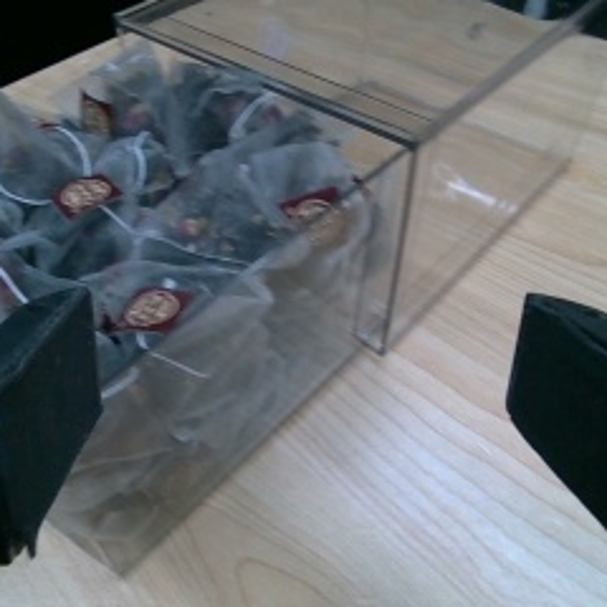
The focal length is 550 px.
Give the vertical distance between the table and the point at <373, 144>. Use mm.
102
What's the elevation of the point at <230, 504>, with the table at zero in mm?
0
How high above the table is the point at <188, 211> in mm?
96
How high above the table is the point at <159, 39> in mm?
108
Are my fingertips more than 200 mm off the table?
No.
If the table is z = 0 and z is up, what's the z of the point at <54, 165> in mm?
99
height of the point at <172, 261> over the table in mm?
85
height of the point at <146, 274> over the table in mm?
85
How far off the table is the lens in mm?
205
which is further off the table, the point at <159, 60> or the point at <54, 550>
point at <159, 60>
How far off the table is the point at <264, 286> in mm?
83
